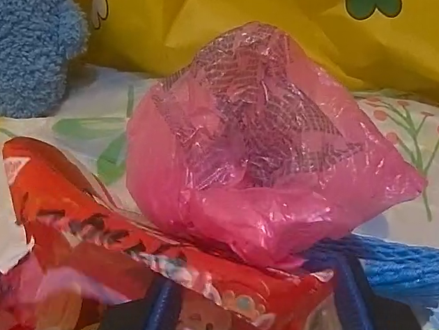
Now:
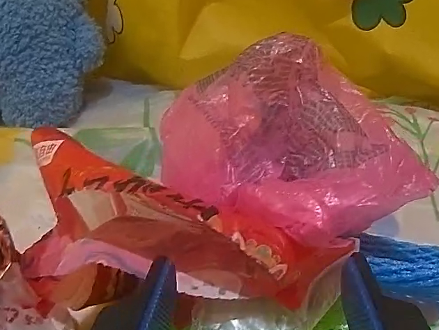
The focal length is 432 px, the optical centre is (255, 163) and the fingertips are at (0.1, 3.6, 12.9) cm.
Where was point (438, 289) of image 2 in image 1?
[426, 290]
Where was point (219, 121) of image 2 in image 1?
[176, 123]
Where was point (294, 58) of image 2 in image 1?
[259, 51]
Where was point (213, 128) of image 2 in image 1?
[170, 131]
